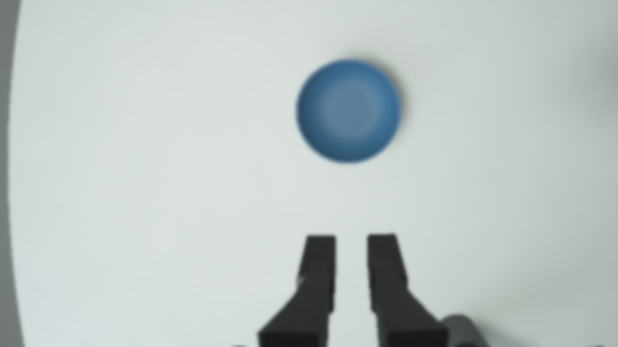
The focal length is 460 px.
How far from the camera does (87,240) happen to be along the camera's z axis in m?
0.48

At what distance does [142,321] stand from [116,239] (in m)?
0.11

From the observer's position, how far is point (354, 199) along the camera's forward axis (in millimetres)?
441

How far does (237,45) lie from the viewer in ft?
1.37

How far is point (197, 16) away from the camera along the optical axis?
1.363 ft

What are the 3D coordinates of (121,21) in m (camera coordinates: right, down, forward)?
(-0.194, -0.151, 0.424)

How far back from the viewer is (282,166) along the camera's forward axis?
441 mm

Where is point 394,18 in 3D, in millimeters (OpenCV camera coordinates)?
(77, -143, 398)

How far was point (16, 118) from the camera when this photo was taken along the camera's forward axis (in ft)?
1.51

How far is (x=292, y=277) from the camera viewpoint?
467 millimetres

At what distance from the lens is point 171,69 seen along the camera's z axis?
1.411 feet

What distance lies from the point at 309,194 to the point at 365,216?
2.29 inches
